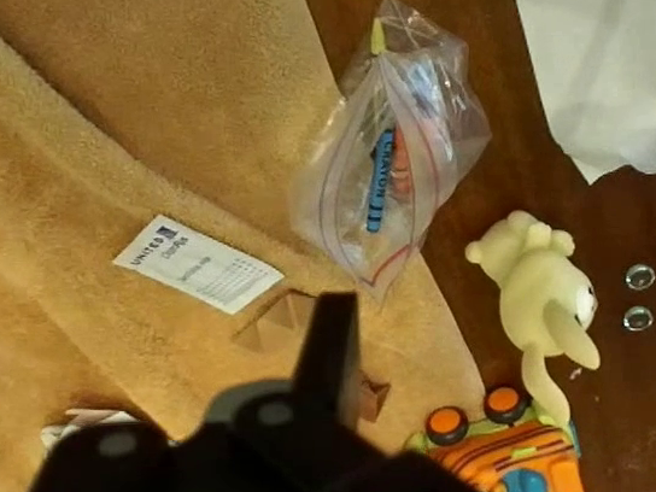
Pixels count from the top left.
Question: Range to the orange toy car located at (508, 461)? Roughly is fine.
Answer: 595 millimeters

Question: From the camera, how far is the spot at (652, 486)? Roughly is fine.
Answer: 686 millimeters

Question: Quick check: how far is the orange toy car located at (508, 461) from the spot at (544, 64)? Roughly is fine.
Answer: 273 millimeters

Question: From the camera's point of view, which is nearer: the spot at (637, 276) or the spot at (317, 54)?
Answer: the spot at (317, 54)

Question: Which is further into the scene, the spot at (544, 64) or the spot at (427, 408)?
Answer: the spot at (427, 408)

